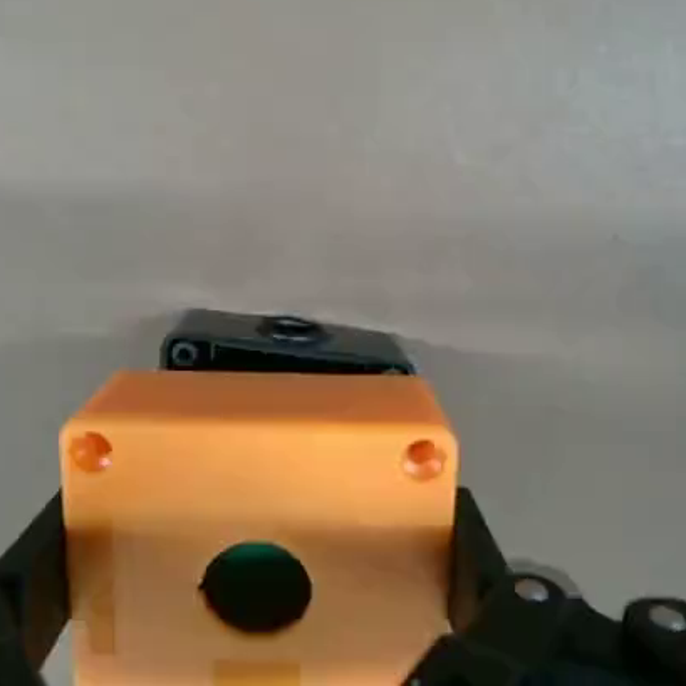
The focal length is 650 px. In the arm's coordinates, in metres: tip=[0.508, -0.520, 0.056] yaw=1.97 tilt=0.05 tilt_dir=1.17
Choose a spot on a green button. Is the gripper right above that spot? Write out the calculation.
Green button: pixel (254, 587)
Spot straight below the gripper: (268, 503)
Gap right in the image ≈ -0.002 m
Gap up in the image ≈ -0.005 m
Image right, in the arm's axes = (cos(yaw), sin(yaw)) = (cos(1.97), sin(1.97)) = (-0.389, 0.921)
Image up, in the arm's axes = (-sin(yaw), cos(yaw)) = (-0.921, -0.389)
Move = gap right · image right + gap up · image up = -0.002 · (-0.389, 0.921) + (-0.005) · (-0.921, -0.389) = (0.005, 0.000) m
Goal = tip + move = (0.508, -0.520) + (0.005, 0.000) = (0.513, -0.520) m
Distance to move = √(0.005² + 0.000²) = 0.005 m
Lined up (within 0.02 m)? 0.005 < 0.02, so yes
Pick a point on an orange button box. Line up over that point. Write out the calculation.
Orange button box: pixel (259, 493)
Spot straight below the gripper: (268, 503)
Gap right in the image ≈ -0.001 m
Gap up in the image ≈ 0.017 m
Image right, in the arm's axes = (cos(yaw), sin(yaw)) = (cos(1.97), sin(1.97)) = (-0.389, 0.921)
Image up, in the arm's axes = (-sin(yaw), cos(yaw)) = (-0.921, -0.389)
Move = gap right · image right + gap up · image up = -0.001 · (-0.389, 0.921) + 0.017 · (-0.921, -0.389) = (-0.015, -0.008) m
Goal = tip + move = (0.508, -0.520) + (-0.015, -0.008) = (0.493, -0.528) m
Distance to move = √((-0.015)² + (-0.008)²) = 0.017 m
Lined up already (within 0.02 m)? 0.017 < 0.02, so yes
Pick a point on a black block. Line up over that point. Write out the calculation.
Black block: pixel (285, 343)
Spot straight below the gripper: (268, 503)
Gap right in the image ≈ 0.005 m
Gap up in the image ≈ 0.032 m
Image right, in the arm's axes = (cos(yaw), sin(yaw)) = (cos(1.97), sin(1.97)) = (-0.389, 0.921)
Image up, in the arm's axes = (-sin(yaw), cos(yaw)) = (-0.921, -0.389)
Move = gap right · image right + gap up · image up = 0.005 · (-0.389, 0.921) + 0.032 · (-0.921, -0.389) = (-0.031, -0.008) m
Goal = tip + move = (0.508, -0.520) + (-0.031, -0.008) = (0.477, -0.528) m
Distance to move = √((-0.031)² + (-0.008)²) = 0.032 m
Lined up already (within 0.02 m)? 0.032 ≥ 0.02, so no
